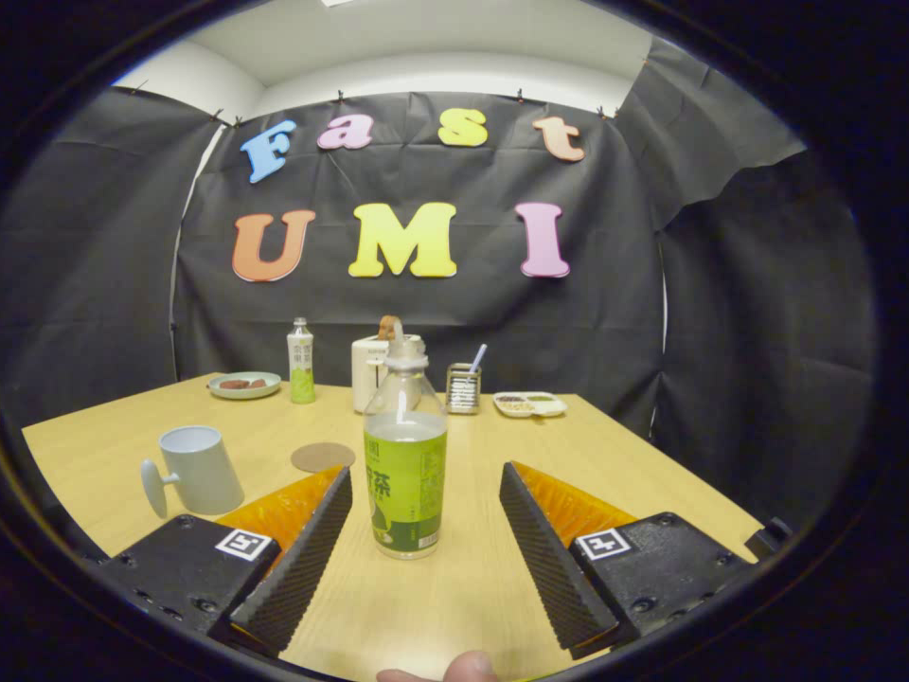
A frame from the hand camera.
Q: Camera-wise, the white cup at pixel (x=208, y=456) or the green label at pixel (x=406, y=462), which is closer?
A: the green label
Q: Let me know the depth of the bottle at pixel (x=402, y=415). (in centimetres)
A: 18.9 centimetres
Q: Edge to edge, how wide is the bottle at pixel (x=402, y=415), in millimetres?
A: 53 millimetres
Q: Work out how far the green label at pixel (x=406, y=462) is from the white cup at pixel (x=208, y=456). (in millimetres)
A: 207 millimetres
